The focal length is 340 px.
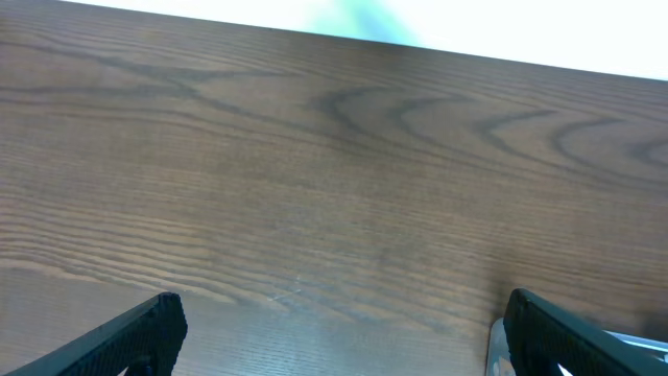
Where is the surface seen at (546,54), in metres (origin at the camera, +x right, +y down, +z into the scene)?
(0.268, -0.170, 0.429)

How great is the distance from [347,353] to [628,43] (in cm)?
48.0

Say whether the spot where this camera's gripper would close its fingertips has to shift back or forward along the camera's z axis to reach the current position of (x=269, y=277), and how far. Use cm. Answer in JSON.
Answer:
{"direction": "forward", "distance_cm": 29.4}

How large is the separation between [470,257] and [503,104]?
0.664ft

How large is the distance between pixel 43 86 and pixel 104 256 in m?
0.246

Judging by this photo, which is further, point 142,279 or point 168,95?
point 168,95

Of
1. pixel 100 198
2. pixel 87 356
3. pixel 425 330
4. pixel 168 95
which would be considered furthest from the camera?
pixel 168 95

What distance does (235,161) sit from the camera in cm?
41.9

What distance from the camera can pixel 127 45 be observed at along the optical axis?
1.486ft

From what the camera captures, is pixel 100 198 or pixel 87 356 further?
pixel 100 198

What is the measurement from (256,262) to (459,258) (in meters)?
0.237

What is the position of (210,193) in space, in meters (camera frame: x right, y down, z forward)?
(-0.153, 0.007, 0.410)

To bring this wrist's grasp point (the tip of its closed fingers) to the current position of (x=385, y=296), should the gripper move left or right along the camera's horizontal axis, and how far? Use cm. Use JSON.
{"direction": "right", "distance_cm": 5.7}

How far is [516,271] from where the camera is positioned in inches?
15.46

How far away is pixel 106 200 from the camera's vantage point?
1.337 ft

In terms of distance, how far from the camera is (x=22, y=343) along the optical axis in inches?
14.62

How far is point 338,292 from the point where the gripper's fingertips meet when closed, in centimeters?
30.3

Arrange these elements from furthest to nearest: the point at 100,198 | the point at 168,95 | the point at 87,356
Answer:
the point at 168,95
the point at 100,198
the point at 87,356

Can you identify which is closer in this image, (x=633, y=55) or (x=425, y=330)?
(x=425, y=330)

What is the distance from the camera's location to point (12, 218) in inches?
15.81

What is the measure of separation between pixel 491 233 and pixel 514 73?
0.217 metres

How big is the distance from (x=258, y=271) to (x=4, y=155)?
35.3cm

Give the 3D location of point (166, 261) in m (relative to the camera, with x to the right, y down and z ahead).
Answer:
(-0.198, 0.085, 0.392)

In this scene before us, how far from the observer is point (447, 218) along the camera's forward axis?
40.5 cm

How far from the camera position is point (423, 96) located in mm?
439

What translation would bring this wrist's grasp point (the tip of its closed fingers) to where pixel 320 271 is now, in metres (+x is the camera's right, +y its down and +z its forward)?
(-0.017, 0.062, 0.296)

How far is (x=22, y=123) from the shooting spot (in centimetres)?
42.8
